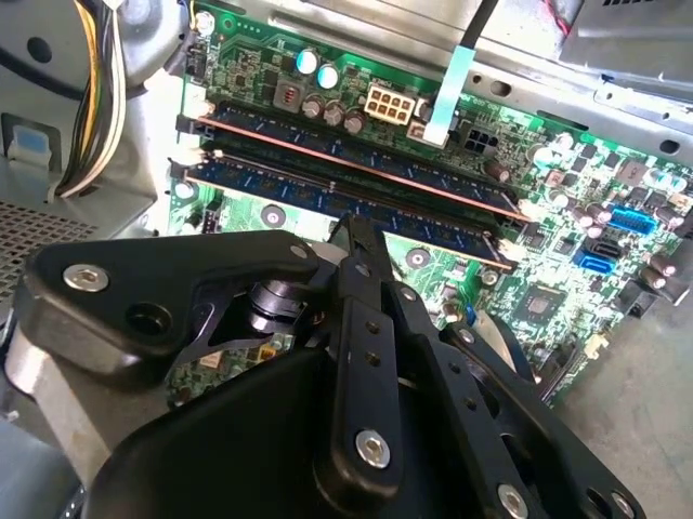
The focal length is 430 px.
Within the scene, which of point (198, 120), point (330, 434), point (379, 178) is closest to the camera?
point (330, 434)

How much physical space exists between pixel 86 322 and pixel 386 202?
14.7cm

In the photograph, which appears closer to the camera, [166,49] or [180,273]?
[180,273]

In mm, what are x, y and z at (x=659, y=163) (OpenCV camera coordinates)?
(140, -42, 189)

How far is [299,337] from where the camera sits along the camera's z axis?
0.110m

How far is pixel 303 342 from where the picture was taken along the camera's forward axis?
4.30 inches

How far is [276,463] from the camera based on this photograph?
0.061 metres

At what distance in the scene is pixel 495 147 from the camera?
175mm

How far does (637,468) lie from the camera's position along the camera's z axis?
0.666ft

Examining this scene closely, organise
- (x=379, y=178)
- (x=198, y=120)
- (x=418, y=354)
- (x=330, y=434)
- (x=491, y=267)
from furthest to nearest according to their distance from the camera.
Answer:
(x=491, y=267) → (x=379, y=178) → (x=198, y=120) → (x=418, y=354) → (x=330, y=434)

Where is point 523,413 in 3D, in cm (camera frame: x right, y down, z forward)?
(4.0, 3.5, 9.5)

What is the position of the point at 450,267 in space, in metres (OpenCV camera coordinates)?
(0.054, 0.005, 0.219)

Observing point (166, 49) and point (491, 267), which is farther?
point (491, 267)

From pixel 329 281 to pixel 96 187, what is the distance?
154mm

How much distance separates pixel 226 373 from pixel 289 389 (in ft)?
0.653

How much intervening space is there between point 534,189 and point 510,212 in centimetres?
3.9

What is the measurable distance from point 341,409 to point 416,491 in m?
0.017

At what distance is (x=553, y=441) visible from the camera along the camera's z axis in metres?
0.088

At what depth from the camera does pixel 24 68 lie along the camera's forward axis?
0.187m

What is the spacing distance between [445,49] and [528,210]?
0.078 meters

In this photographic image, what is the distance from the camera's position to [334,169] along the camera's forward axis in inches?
7.62

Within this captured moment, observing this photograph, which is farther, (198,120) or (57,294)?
(198,120)

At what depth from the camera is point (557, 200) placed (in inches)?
7.55
